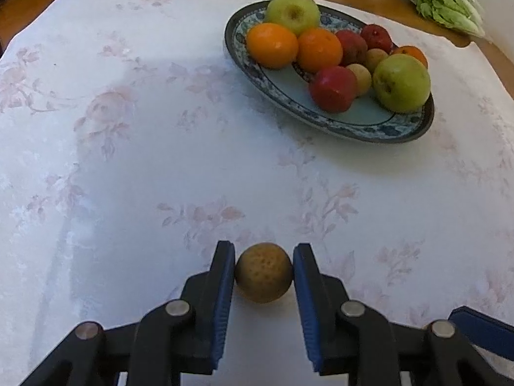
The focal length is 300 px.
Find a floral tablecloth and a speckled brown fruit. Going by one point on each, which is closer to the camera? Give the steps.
Floral tablecloth: pixel (126, 133), depth ≈ 15.7 cm
Speckled brown fruit: pixel (264, 273), depth ≈ 11.2 cm
Depths: 11.2 < 15.7
Answer: speckled brown fruit
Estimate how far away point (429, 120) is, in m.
0.197
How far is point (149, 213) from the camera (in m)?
0.136
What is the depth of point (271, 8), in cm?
20.4
